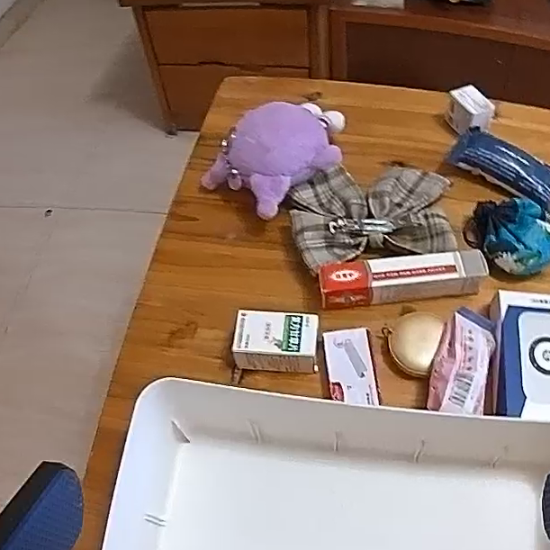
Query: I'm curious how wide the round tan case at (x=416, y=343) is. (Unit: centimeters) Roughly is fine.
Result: around 4 centimeters
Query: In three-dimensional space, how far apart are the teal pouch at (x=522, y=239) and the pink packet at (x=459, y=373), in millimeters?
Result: around 139 millimeters
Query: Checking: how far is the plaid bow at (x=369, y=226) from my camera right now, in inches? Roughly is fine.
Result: around 18 inches
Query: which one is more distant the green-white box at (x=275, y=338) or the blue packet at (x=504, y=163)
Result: the blue packet
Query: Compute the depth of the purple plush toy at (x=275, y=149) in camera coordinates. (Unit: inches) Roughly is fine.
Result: around 19 inches
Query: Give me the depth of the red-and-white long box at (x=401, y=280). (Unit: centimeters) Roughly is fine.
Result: around 43 centimeters
